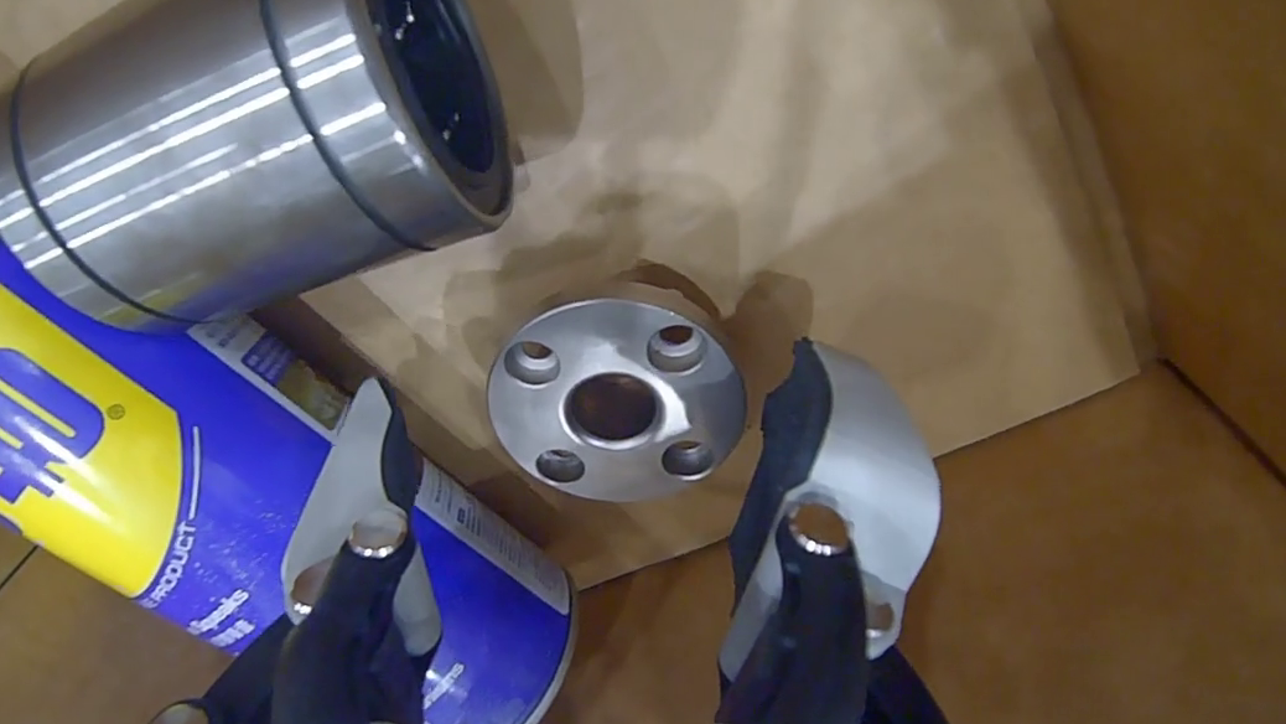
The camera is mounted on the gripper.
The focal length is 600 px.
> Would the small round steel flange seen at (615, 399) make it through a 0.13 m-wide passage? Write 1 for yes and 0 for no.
1
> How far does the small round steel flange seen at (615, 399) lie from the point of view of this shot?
0.137 m
